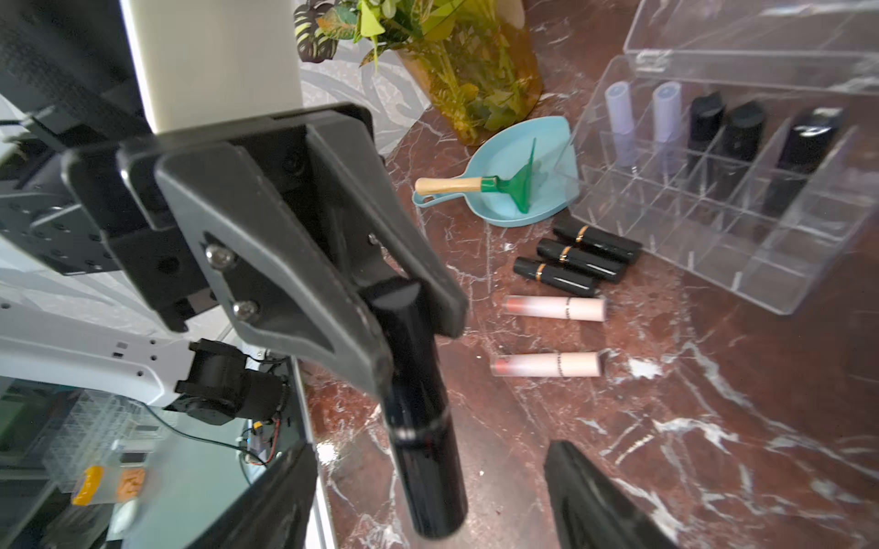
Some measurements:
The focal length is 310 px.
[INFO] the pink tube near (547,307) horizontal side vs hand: right
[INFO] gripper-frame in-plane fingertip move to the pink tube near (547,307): 11 cm right, 6 cm down
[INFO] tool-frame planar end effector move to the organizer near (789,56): 21 cm right, 12 cm up
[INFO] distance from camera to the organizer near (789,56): 18 cm
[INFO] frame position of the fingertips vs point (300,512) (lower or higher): higher
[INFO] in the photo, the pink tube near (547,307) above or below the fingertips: above
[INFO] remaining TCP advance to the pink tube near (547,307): 18 cm
